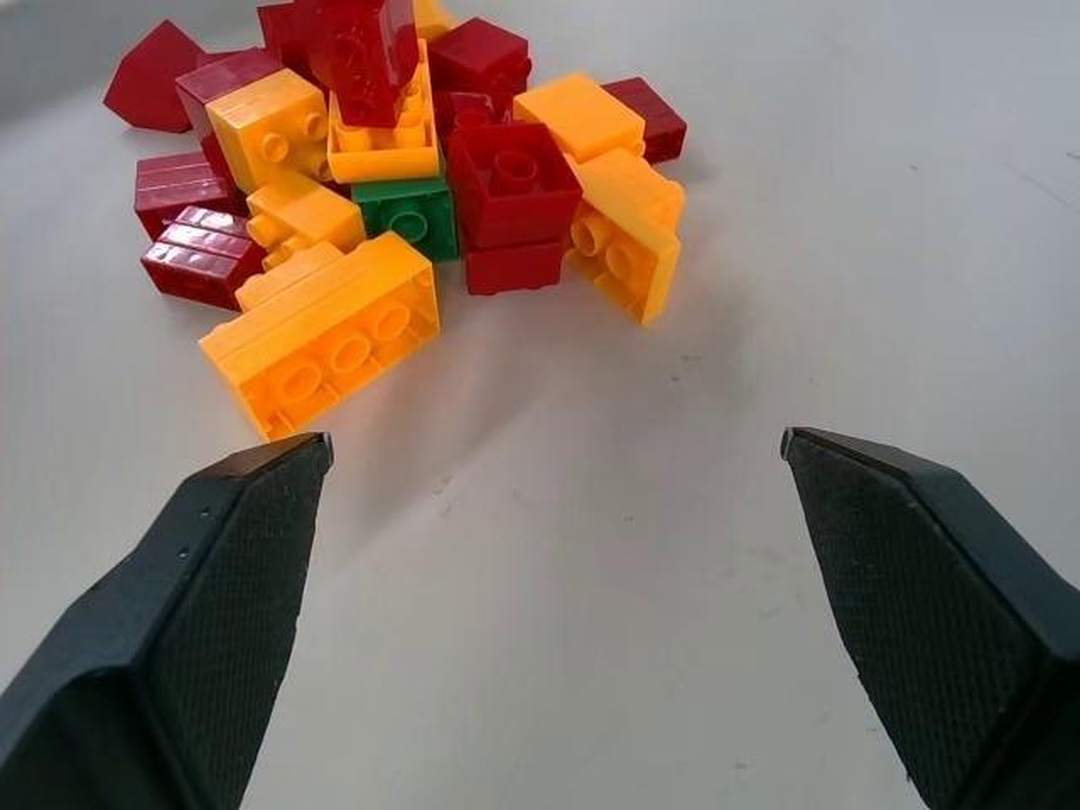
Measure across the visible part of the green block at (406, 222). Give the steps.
Actual size ≈ 2.7 cm
Endpoints: (368, 235), (453, 207)
Apparent size = √((453 − 368)² + (235 − 207)²) = 89 px
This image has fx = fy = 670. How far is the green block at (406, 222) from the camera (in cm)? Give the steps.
Depth = focal length × actual size / apparent size = 670 × 2.7 / 89 = 20.3 cm
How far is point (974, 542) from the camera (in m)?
0.066
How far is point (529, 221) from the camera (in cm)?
18.9
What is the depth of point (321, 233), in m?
0.185
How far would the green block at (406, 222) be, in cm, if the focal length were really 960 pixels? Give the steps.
Depth = focal length × actual size / apparent size = 960 × 2.7 / 89 = 29.1 cm
